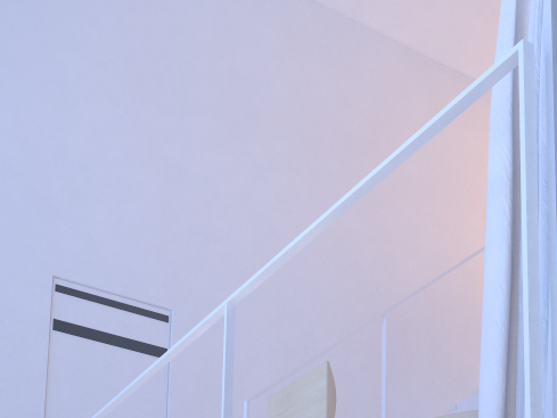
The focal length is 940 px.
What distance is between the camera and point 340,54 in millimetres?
3819

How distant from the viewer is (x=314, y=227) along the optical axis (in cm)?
150

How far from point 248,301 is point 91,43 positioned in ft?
2.84

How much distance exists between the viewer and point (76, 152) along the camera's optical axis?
3.02m

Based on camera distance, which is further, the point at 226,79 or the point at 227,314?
the point at 226,79

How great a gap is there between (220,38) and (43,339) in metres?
1.27

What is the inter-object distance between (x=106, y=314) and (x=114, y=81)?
0.74 meters

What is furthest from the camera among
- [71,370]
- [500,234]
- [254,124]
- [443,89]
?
[443,89]

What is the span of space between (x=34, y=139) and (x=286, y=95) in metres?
0.96

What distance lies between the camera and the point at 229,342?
64.8 inches

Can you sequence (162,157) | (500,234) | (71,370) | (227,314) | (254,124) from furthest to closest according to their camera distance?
(254,124) → (162,157) → (71,370) → (227,314) → (500,234)

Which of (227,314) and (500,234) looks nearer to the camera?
(500,234)

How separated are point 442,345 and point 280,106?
958mm

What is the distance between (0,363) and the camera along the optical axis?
2.56 metres

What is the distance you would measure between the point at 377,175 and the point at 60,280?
159 cm

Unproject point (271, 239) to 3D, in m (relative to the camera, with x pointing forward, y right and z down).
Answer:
(3.28, -0.02, 0.09)

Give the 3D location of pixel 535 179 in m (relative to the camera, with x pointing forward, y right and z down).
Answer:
(1.14, 0.27, -0.02)

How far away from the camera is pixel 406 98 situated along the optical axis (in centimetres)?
392

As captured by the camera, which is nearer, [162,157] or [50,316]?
[50,316]

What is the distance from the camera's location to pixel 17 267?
273cm

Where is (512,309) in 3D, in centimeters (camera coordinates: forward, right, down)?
(133, 31, 13)

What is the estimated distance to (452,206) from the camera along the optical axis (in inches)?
151

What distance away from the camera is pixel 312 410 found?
167 cm
